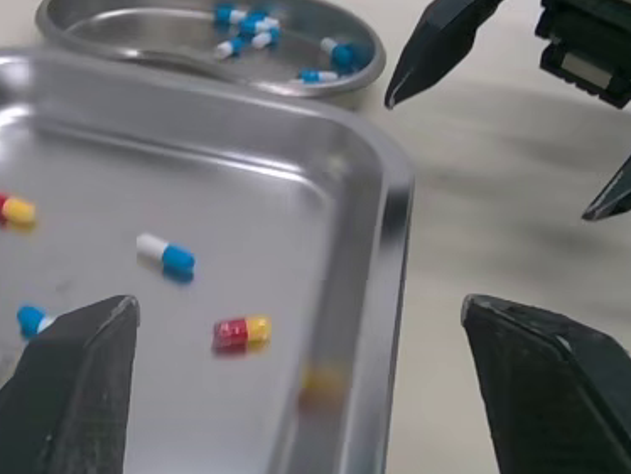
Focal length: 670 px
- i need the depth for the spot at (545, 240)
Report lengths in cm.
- 26.9 centimeters
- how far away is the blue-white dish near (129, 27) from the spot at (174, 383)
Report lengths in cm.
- 23.6 centimeters
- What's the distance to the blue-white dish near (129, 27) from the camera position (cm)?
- 35.8 centimeters
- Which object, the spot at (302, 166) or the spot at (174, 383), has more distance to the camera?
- The spot at (302, 166)
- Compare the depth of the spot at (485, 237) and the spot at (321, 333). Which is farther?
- The spot at (485, 237)
